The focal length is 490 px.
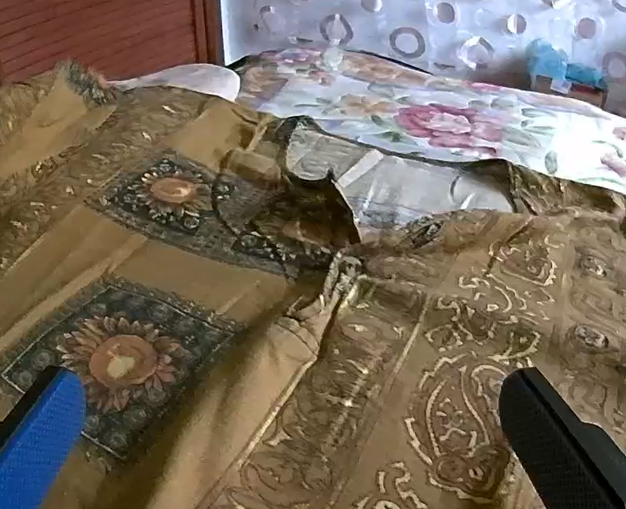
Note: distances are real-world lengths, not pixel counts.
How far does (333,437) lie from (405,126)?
38.47 inches

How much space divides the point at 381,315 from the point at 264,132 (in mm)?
233

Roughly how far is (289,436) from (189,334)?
0.269ft

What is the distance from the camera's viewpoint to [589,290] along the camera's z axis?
274 millimetres

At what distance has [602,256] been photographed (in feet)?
0.995

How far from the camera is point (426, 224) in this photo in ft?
1.085

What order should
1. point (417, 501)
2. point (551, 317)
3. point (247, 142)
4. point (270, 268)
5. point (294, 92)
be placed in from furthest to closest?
point (294, 92) > point (247, 142) > point (270, 268) > point (551, 317) > point (417, 501)

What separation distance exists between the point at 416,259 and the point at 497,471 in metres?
0.145

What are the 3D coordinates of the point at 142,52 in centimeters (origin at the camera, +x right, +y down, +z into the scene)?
(-40.6, -47.8, 106.3)

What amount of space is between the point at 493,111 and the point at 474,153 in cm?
25.7

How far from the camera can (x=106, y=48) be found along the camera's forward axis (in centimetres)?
95.5

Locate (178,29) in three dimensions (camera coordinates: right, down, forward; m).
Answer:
(-0.348, -0.584, 1.161)

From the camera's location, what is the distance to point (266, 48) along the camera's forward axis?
6.996ft

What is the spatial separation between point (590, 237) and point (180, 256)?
285 millimetres

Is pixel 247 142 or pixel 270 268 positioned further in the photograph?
pixel 247 142

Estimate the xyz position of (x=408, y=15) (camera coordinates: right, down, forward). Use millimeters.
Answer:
(396, -968, 1831)

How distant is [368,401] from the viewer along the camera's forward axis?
0.221 meters

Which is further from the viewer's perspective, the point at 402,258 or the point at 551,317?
the point at 402,258

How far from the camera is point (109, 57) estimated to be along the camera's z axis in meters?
0.971

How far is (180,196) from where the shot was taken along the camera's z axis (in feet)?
1.152

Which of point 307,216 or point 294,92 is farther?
point 294,92

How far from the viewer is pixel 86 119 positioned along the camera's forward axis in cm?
40.0

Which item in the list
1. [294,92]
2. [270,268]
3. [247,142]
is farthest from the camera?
[294,92]
